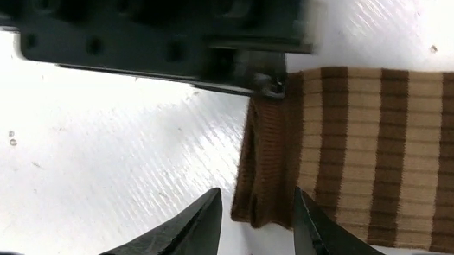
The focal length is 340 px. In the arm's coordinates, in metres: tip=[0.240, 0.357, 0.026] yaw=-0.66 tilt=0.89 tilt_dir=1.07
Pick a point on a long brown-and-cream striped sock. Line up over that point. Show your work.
Long brown-and-cream striped sock: pixel (418, 160)
Going straight down, the gripper lands at: (256, 198)
Error right in the image ~ 0.069 m
Error up in the image ~ 0.017 m
Image right, in the arm's axes = (cos(yaw), sin(yaw)) = (cos(-0.66), sin(-0.66)) = (0.790, -0.613)
Image up, in the arm's axes = (-sin(yaw), cos(yaw)) = (0.613, 0.790)
Move = error right * image right + error up * image up = 0.069 * (0.790, -0.613) + 0.017 * (0.613, 0.790) = (0.065, -0.029) m
Target = tip + move = (0.240, 0.357) + (0.065, -0.029) = (0.305, 0.328) m
Length of the move = sqrt(0.065**2 + (-0.029)**2) = 0.071 m
Lined up before moving (within 0.02 m)? 0.071 >= 0.02, so no
